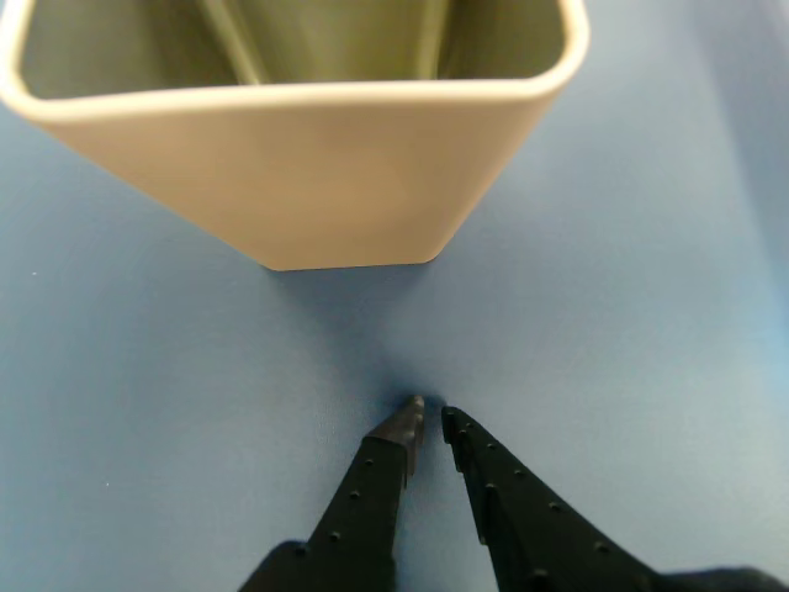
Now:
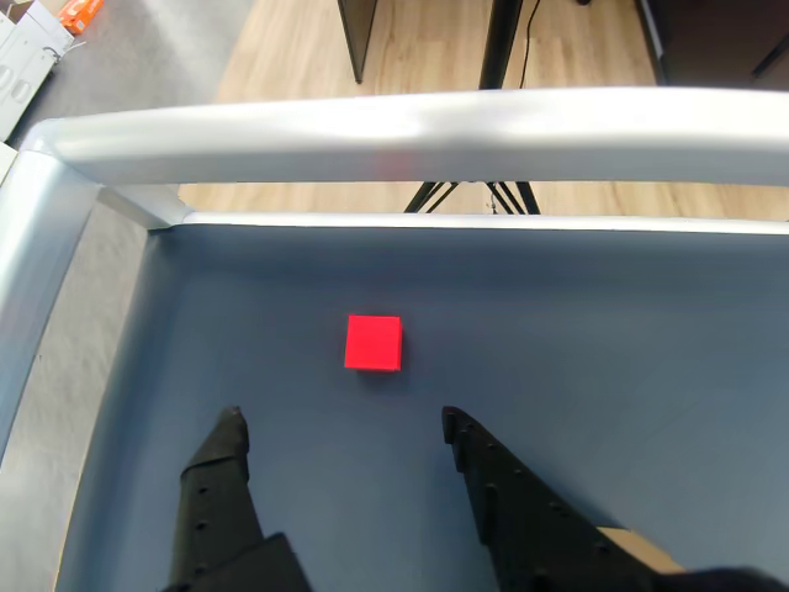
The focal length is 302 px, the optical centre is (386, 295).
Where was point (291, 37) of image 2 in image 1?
out of view
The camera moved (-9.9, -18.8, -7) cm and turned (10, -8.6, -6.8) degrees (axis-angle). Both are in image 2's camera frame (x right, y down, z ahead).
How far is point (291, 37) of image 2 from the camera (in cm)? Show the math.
Same point in image 1: out of view, so can't triangulate
Depth by eye ≈ 108.5 cm
